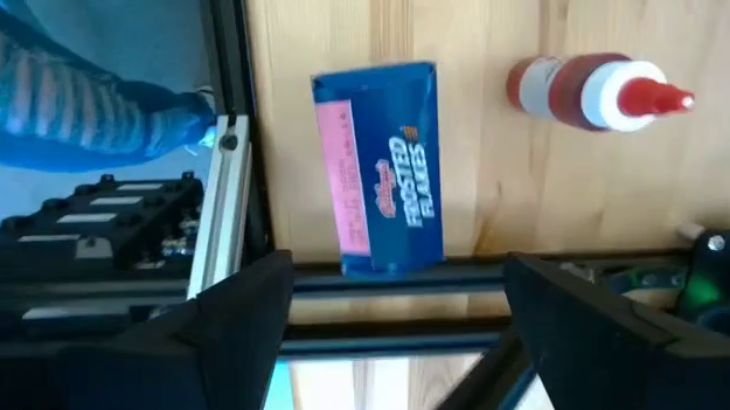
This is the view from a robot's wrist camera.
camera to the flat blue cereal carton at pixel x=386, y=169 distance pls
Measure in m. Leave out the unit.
0.126
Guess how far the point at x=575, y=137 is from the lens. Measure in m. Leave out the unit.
0.252
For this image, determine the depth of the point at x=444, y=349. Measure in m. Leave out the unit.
0.286
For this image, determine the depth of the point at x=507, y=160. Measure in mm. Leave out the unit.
257
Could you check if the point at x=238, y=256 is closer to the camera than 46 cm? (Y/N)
Y.
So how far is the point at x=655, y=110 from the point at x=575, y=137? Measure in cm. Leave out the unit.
11.9
